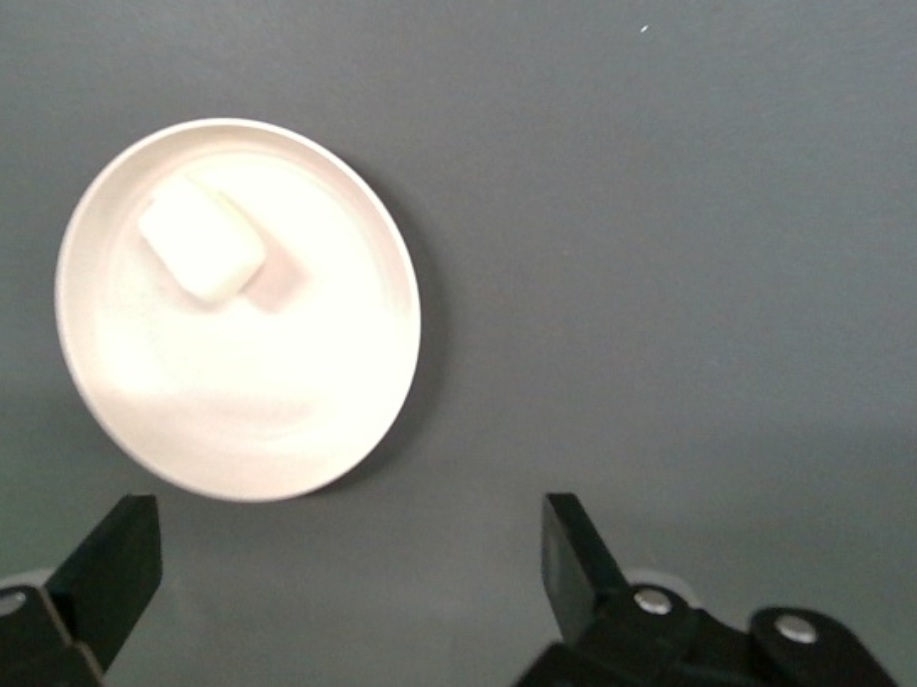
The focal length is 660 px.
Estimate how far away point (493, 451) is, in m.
0.342
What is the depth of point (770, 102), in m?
0.295
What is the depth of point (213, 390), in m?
0.357
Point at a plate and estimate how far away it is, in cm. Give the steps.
Pixel: (254, 397)
Opposite edges: (238, 120), (238, 498)
Span in the image = 498 - 120 = 378 px
Real span ≈ 19.5 cm
Depth = focal length × real span / span in the image = 660 × 19.5 / 378 = 34.0 cm
